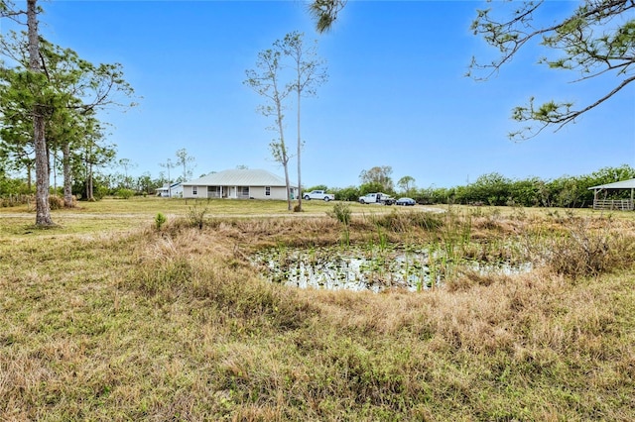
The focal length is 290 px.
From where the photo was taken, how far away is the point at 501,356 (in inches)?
101

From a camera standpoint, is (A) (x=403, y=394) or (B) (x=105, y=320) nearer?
(A) (x=403, y=394)

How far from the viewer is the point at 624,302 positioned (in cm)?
346

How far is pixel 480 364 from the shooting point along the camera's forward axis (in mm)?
2463

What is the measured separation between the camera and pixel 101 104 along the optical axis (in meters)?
10.3

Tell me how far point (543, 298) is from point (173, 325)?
175 inches

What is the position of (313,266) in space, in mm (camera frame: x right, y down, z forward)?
(-100, 1261, 6547)

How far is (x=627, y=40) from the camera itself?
3256 millimetres

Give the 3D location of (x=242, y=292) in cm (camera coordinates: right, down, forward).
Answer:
(-100, 109, 389)

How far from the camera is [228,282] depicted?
421cm

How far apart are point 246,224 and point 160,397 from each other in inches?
310

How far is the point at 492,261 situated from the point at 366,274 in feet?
10.7

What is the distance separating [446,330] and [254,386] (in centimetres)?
196

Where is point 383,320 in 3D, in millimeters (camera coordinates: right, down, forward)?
(722, 1199, 3182)

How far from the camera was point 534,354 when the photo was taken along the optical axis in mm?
2539

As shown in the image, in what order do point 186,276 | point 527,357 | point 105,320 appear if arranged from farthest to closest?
point 186,276 → point 105,320 → point 527,357

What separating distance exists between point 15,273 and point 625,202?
30067mm

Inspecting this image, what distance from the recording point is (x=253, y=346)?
8.92 feet

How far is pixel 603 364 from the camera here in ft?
7.91

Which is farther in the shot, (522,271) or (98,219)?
(98,219)

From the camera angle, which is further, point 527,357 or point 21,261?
point 21,261

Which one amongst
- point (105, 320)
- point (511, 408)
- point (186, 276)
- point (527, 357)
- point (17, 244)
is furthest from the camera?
point (17, 244)

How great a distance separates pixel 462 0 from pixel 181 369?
5.48 metres
